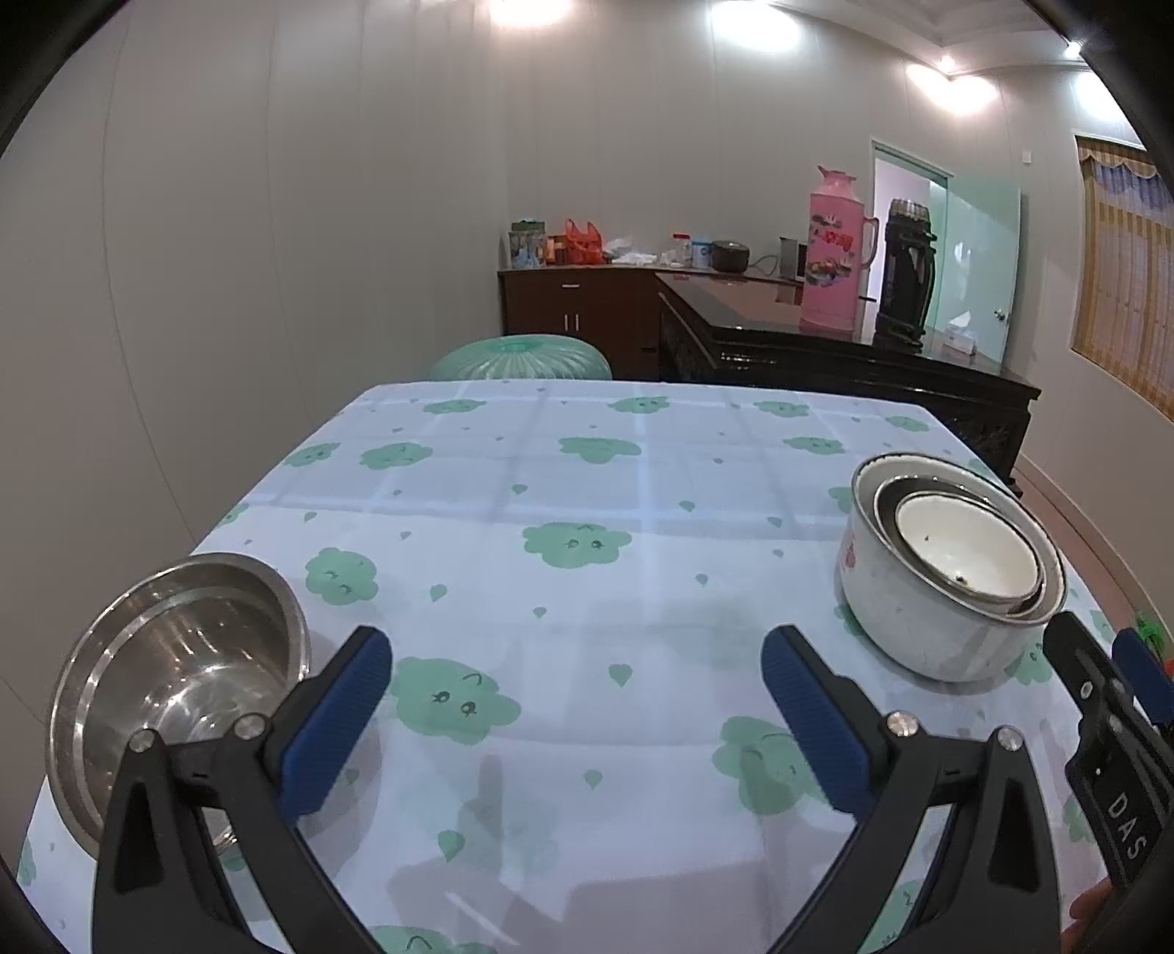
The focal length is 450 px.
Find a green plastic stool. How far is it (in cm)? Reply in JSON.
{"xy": [521, 359], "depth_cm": 112.1}
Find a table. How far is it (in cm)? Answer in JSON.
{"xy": [588, 477], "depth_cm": 34.8}
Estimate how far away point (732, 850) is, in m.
0.127
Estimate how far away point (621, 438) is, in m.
0.404
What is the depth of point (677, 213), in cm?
234.2
